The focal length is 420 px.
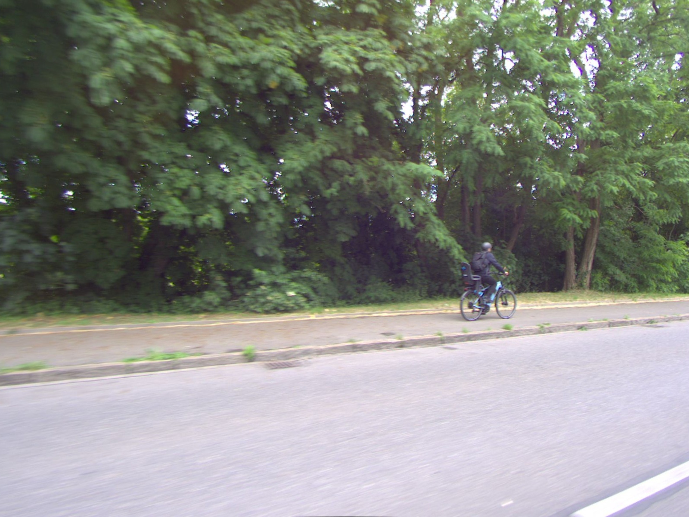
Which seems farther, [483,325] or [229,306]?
[229,306]

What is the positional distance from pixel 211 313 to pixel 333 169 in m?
4.88

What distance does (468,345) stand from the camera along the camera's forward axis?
303 inches

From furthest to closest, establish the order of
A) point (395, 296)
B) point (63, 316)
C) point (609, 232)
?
1. point (609, 232)
2. point (395, 296)
3. point (63, 316)

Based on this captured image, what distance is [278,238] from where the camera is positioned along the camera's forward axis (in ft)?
37.6

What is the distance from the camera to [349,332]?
25.6 ft

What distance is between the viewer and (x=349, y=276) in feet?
44.6

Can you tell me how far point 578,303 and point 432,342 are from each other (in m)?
8.33

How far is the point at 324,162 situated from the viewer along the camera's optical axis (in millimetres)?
10554

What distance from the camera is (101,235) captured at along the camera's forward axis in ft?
37.4

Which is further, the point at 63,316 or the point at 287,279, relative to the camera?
the point at 287,279

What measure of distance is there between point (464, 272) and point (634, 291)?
12.3 m

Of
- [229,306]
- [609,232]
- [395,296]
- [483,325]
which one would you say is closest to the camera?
[483,325]

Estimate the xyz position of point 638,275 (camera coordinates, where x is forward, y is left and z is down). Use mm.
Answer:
(19181, -13397, 761)

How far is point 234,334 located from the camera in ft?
24.1

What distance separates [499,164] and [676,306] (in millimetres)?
7997

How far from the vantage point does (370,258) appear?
49.7ft

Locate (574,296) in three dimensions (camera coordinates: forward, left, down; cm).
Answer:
(1496, -817, 129)

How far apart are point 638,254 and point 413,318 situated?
53.1ft

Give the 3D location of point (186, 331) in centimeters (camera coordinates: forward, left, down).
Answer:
(739, 275, 122)

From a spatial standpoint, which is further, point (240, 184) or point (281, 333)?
point (240, 184)

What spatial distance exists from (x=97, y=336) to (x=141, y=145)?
11.8 feet

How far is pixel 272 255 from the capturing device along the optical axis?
1151 centimetres
